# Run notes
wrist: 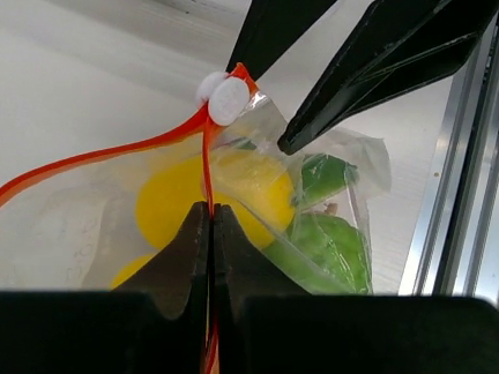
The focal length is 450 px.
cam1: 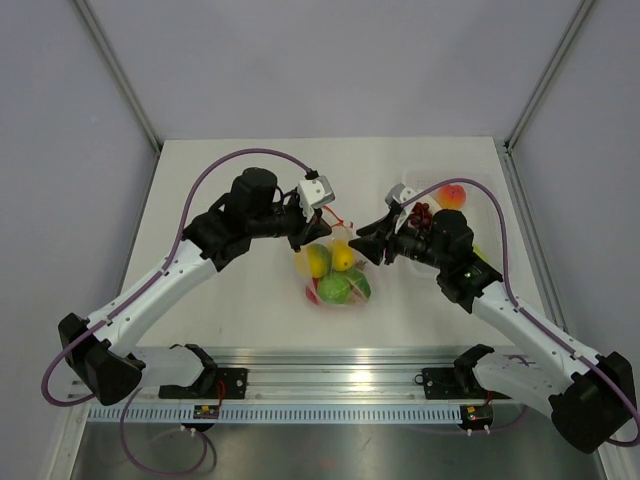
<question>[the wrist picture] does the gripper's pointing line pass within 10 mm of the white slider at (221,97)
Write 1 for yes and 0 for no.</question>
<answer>0</answer>
